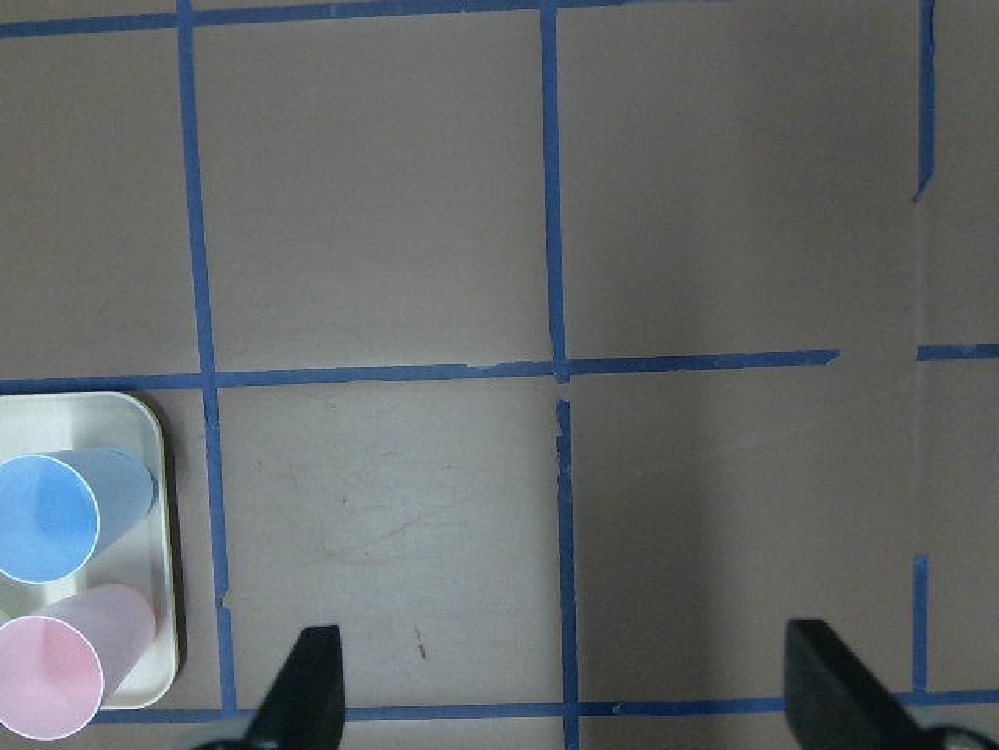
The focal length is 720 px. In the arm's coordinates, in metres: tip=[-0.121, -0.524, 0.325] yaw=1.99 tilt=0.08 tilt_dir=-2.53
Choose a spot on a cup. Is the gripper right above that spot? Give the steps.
Cup: at (67, 500)
Where the gripper would land: (534, 446)
Error right in the image ≈ -0.312 m
Error up in the image ≈ -0.030 m
Image right, in the arm's axes = (cos(yaw), sin(yaw)) = (cos(1.99), sin(1.99)) = (-0.407, 0.913)
Image up, in the arm's axes = (-sin(yaw), cos(yaw)) = (-0.913, -0.407)
Move = error right × image right + error up × image up = -0.312 × (-0.407, 0.913) + (-0.030) × (-0.913, -0.407) = (0.154, -0.273) m
New position = tip + move = (-0.121, -0.524) + (0.154, -0.273) = (0.033, -0.797) m
Length of the move = √(0.154² + (-0.273)²) = 0.313 m
Lined up (within 0.02 m)? 0.313 ≥ 0.02, so no
